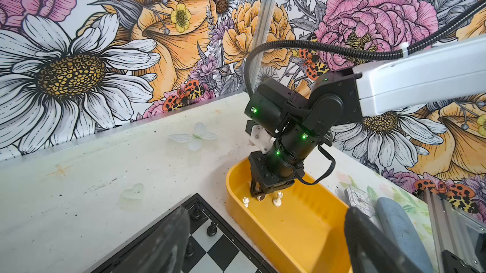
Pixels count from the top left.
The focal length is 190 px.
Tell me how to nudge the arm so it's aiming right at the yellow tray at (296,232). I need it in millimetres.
right by 58 mm, then down by 276 mm
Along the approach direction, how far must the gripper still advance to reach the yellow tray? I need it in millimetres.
about 171 mm
